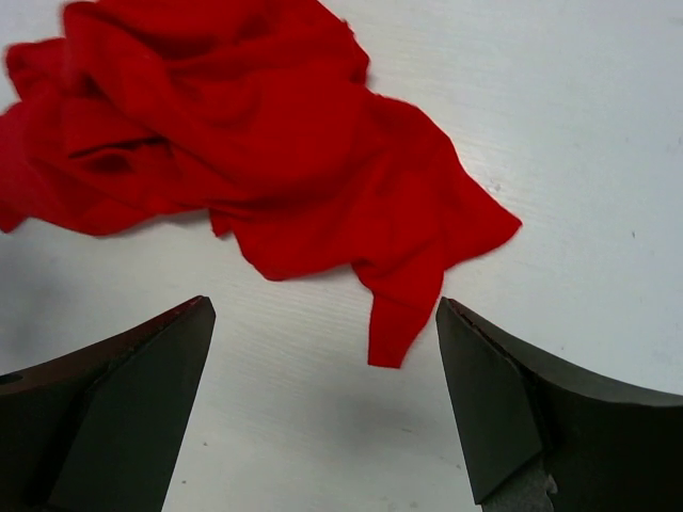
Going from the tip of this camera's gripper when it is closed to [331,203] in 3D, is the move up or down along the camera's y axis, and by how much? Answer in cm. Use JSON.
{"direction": "up", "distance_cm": 5.3}

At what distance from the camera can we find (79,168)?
264 mm

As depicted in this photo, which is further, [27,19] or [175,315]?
[27,19]

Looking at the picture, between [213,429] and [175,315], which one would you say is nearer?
[175,315]

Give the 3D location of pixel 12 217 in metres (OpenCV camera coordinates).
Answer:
(-0.262, -0.036, 0.328)

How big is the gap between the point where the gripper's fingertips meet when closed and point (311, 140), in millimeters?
114

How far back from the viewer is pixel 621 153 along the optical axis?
270mm

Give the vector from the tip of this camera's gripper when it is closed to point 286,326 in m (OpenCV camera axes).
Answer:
(-0.034, 0.030, 0.153)

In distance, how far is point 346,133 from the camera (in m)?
0.23

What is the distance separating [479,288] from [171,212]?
0.21 metres

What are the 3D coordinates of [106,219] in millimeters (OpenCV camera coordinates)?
(-168, -31, 295)

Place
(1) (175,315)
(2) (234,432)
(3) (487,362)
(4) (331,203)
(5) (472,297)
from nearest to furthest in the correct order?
(3) (487,362), (1) (175,315), (4) (331,203), (5) (472,297), (2) (234,432)

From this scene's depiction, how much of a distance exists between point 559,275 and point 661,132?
0.11 m

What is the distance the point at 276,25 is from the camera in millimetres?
260

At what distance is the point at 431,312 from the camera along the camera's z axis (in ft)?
0.87

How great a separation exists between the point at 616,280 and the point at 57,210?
388 millimetres

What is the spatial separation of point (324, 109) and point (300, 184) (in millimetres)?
43

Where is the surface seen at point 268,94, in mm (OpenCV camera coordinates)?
(-40, -93, 229)

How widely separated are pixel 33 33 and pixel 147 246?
0.646ft

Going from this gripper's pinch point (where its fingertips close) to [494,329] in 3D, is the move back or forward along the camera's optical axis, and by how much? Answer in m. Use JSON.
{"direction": "back", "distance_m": 0.037}

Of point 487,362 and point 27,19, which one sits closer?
point 487,362

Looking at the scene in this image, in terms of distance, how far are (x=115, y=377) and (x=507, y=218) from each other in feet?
0.83

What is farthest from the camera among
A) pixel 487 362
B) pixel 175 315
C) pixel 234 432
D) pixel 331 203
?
pixel 234 432

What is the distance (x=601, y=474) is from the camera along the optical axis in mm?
60

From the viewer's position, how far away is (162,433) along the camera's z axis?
110 millimetres

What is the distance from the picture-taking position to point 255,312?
30.6 centimetres

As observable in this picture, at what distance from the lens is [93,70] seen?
21.7 cm
